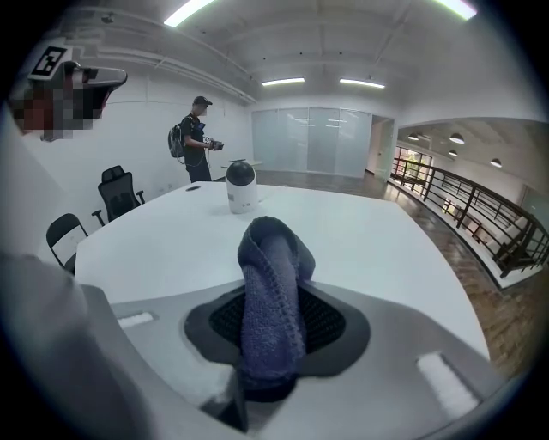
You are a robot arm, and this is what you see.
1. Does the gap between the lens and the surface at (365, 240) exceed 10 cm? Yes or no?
yes
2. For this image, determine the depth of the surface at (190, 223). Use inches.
10.6 in
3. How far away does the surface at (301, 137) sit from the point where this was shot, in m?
3.929 m
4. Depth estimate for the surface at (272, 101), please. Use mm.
3576 mm
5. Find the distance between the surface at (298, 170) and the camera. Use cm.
447.4 cm
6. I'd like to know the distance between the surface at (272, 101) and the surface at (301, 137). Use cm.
161.0 cm
